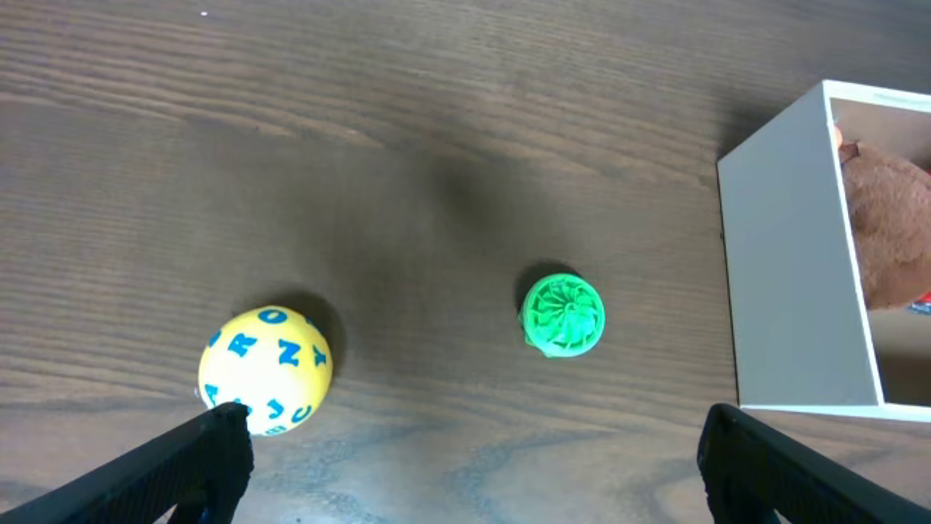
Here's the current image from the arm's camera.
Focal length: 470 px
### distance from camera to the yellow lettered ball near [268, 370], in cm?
22.8 cm

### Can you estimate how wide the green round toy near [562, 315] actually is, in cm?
5.3 cm

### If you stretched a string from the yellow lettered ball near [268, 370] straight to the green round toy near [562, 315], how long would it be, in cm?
16.7 cm

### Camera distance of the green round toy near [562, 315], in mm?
289 mm

